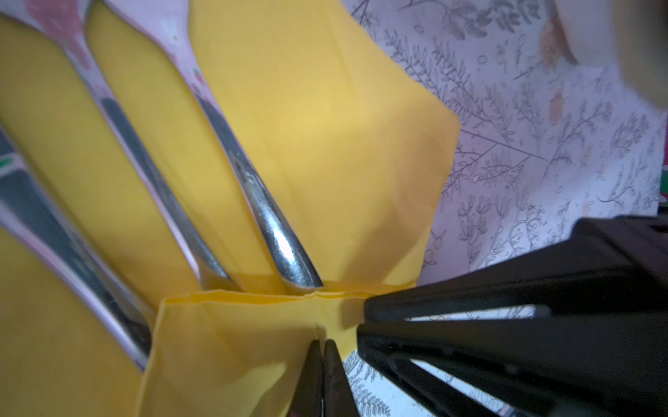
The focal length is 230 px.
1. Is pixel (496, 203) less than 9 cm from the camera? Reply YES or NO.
NO
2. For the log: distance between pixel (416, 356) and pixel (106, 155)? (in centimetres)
10.5
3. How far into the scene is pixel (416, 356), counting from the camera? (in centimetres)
7.5
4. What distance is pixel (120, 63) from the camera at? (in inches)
2.4
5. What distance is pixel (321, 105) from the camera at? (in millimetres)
87
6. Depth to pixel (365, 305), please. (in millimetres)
97
